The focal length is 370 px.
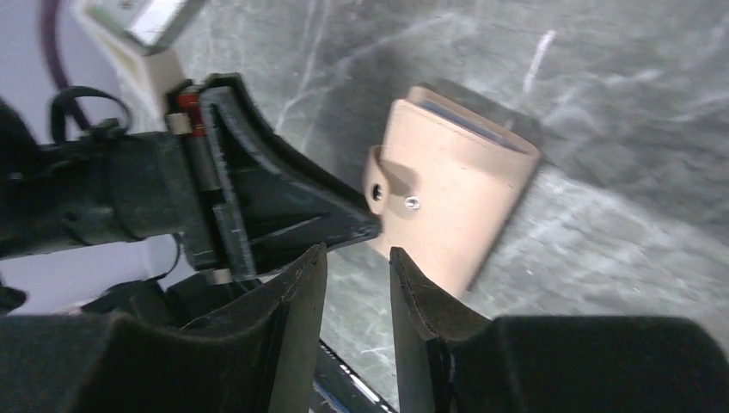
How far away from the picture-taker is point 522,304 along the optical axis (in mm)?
213

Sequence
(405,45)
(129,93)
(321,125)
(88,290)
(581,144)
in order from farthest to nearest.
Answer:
1. (88,290)
2. (129,93)
3. (321,125)
4. (405,45)
5. (581,144)

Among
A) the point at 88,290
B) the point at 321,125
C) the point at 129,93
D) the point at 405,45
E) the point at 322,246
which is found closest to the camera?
the point at 322,246

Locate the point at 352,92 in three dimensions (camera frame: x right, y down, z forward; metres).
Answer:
(-0.012, -0.072, 0.240)

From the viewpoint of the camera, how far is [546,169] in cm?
17.9

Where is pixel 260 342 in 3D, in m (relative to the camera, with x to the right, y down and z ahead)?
(-0.018, 0.022, 0.061)

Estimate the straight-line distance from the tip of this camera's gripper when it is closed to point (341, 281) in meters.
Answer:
0.18

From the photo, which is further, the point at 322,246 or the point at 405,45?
the point at 405,45

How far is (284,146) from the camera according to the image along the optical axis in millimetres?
218

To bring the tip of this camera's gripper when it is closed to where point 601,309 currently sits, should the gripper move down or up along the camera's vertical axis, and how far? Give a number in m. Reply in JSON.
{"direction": "down", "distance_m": 0.033}

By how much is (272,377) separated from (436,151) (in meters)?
0.14

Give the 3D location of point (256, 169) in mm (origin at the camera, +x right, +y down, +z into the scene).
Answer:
(-59, -18, 192)

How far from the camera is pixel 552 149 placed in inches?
6.85

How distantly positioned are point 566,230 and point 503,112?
6.6 cm

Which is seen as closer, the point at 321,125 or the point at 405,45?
the point at 405,45

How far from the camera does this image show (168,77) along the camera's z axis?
17.6cm

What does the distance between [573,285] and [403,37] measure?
0.16 metres

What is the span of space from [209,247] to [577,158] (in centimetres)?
18.4

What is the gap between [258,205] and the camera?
20.1 centimetres

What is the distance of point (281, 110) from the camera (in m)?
0.29

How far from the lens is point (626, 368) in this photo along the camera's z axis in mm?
30

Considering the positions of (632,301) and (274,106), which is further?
(274,106)

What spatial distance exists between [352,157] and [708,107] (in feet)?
0.61

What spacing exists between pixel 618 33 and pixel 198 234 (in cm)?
20.6

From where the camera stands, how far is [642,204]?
0.16 metres

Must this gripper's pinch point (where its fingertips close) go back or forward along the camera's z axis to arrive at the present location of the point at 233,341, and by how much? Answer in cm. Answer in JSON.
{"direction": "back", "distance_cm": 9.9}

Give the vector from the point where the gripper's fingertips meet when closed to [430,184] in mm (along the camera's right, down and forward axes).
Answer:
(37, -30, 51)
